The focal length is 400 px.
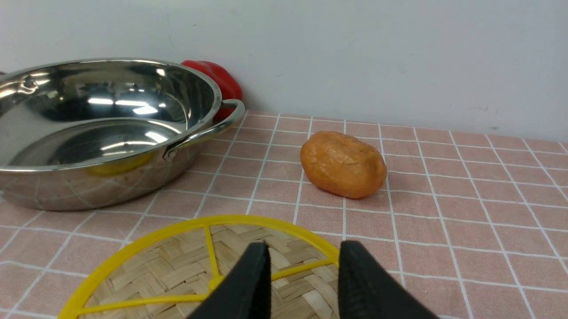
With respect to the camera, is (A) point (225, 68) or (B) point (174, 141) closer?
(B) point (174, 141)

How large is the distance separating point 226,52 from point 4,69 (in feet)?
1.178

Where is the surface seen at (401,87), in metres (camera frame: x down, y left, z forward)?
(-0.108, -0.149, 0.549)

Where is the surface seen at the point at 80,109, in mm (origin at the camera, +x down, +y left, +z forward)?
(-72, 266, 509)

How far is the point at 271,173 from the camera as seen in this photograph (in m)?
0.448

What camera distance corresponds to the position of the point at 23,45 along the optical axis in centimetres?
59.2

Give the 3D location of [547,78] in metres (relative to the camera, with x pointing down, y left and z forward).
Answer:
(-0.113, -0.324, 0.514)

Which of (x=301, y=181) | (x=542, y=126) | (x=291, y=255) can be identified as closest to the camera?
(x=291, y=255)

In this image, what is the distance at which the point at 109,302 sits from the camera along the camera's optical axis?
27.1cm

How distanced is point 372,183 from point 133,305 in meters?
0.227

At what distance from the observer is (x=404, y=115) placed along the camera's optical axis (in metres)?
0.573

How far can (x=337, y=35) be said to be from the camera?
0.521 metres

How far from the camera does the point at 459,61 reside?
1.701ft

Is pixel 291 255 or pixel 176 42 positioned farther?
pixel 176 42

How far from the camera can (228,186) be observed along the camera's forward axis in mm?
422

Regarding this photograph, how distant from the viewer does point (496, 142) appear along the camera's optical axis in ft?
1.768

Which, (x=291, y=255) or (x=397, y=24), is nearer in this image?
(x=291, y=255)

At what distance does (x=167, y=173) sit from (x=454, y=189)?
0.299 meters

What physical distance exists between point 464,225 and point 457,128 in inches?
9.11

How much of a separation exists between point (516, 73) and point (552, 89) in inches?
2.08

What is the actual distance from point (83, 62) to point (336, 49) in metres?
0.320

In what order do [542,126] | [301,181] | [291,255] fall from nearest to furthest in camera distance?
[291,255], [301,181], [542,126]

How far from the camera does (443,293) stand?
0.309 meters
